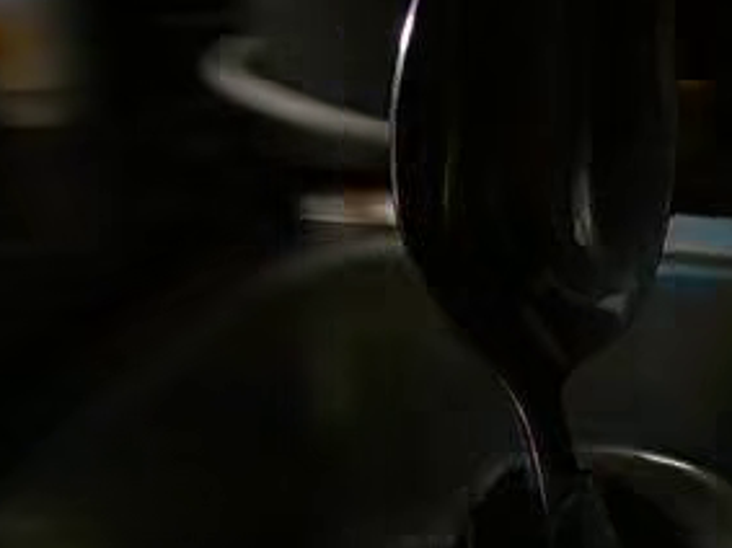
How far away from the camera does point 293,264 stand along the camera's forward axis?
0.52 metres

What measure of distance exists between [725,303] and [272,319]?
0.681 ft

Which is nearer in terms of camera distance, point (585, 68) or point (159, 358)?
point (585, 68)

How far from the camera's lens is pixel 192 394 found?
1.482 ft

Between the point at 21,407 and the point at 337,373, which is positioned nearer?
the point at 21,407

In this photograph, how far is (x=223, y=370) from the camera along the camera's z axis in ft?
1.54

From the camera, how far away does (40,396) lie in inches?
15.00

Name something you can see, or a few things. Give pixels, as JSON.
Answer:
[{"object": "spoon", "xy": [531, 89]}]

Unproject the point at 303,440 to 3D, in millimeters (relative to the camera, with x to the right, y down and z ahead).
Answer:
(-29, 80, 508)

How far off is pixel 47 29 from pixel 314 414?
28.6 cm

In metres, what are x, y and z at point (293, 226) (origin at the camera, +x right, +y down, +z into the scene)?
(-0.035, -0.024, 0.538)

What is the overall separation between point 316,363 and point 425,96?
15.82 inches

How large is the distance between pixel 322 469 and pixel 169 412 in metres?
0.11

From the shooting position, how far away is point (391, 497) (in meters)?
0.53

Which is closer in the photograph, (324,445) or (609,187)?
(609,187)

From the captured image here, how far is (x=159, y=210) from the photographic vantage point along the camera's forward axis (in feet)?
1.69

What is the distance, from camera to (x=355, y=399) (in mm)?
516

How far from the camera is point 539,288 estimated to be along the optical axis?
11.6 cm
